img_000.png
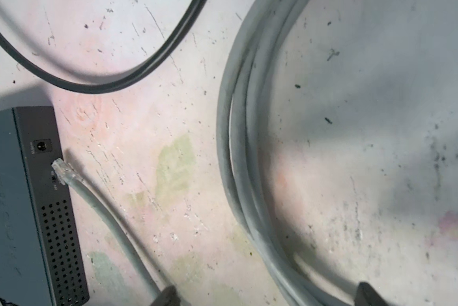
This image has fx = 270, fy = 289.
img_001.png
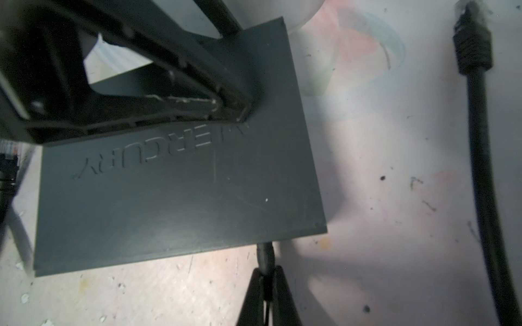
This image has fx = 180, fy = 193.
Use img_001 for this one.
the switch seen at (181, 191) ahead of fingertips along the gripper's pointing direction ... 17 millimeters
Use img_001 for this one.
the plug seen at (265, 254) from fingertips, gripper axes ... right 1 millimeter / up 13 millimeters / forward 1 millimeter
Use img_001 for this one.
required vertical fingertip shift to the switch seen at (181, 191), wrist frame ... up 37 millimeters
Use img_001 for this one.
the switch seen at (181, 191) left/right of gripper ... left
